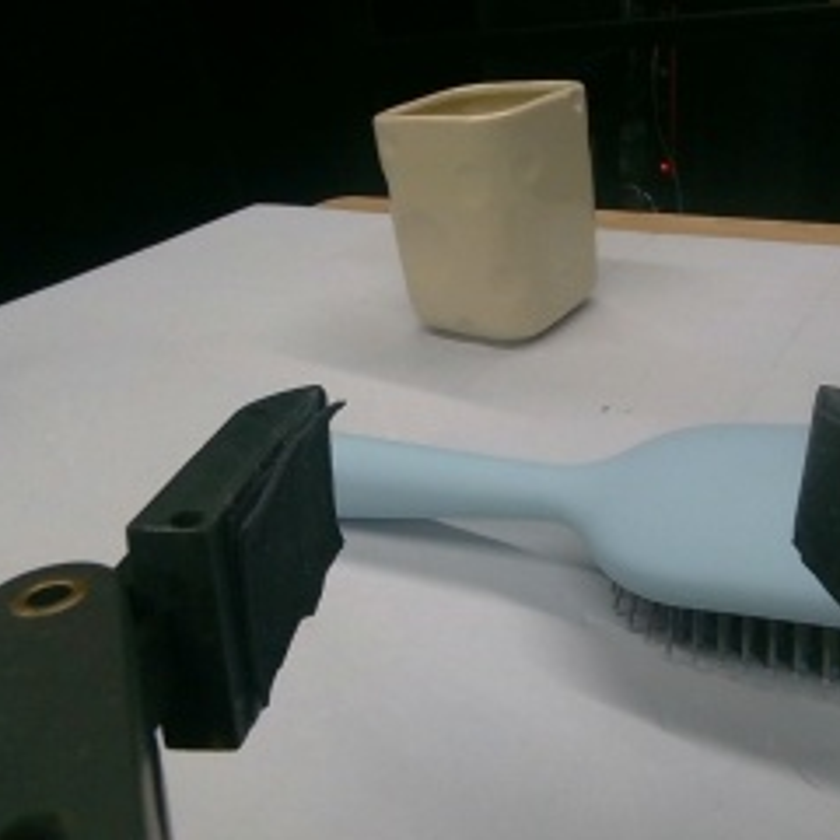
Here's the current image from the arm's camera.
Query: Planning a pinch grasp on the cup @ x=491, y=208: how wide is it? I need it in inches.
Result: 3.7
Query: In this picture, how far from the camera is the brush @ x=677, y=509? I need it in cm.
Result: 18.9
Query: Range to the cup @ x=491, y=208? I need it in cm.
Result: 32.9
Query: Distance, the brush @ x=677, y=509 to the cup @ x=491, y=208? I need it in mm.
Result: 187
